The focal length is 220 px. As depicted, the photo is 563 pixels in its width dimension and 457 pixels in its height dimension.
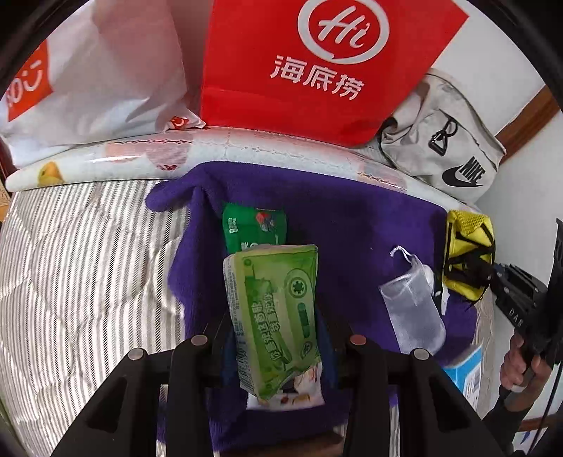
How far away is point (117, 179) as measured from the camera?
0.507ft

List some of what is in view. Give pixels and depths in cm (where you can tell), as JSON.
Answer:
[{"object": "purple blanket", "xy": [369, 225], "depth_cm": 21.9}, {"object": "rolled sheet", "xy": [116, 158], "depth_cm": 13.7}, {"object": "white plastic bag", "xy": [99, 70]}, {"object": "blue box", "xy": [466, 373]}, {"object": "pouch", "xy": [466, 257]}, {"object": "green tissue pack", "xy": [274, 316], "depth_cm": 9.1}]

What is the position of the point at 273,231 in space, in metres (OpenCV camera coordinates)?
(-0.004, -0.011, 0.181)

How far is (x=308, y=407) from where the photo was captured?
0.133 m

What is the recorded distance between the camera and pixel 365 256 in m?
0.209

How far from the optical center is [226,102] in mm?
189

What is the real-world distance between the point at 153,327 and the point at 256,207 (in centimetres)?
13.1

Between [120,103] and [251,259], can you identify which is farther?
[120,103]

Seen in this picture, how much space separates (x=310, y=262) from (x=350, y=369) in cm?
5.5

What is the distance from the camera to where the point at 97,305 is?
0.409 ft

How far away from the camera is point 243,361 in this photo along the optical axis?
87mm

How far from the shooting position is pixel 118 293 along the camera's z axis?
13.5cm

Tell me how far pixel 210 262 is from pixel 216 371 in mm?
91

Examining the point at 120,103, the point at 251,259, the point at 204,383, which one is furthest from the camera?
the point at 120,103

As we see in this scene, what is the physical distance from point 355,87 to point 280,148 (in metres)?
0.111

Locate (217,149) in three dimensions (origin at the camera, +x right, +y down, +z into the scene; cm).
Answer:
(-5.0, -7.8, 16.1)

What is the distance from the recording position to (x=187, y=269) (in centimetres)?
12.7

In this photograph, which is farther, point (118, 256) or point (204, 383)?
point (118, 256)
